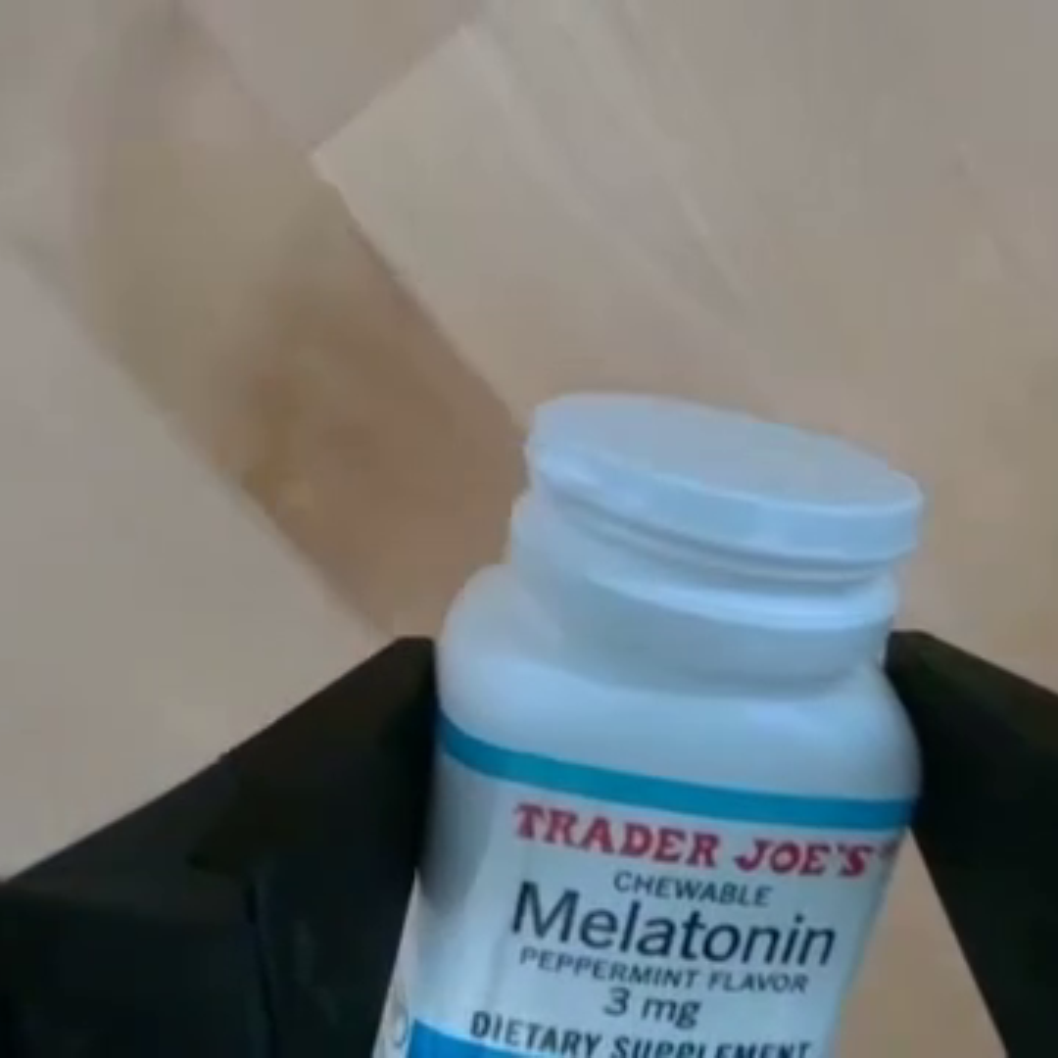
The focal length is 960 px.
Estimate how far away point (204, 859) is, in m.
0.06
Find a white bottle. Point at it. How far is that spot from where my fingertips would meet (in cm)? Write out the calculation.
Where the fingertips would meet: at (649, 692), depth ≈ 10.9 cm
White bottle: at (680, 762), depth ≈ 8.4 cm
Forward = object depth - fingertip depth = 8.4 - 10.9 = -2.5 cm
Right of the fingertips ≈ 0.0 cm
Down from the fingertips ≈ 0.2 cm
Total distance = sqrt(forward^2 + right^2 + down^2) = sqrt((-2.5)^2 + 0.0^2 + 0.2^2) = 2.5 cm
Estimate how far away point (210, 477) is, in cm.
17.1
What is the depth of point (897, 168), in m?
0.17
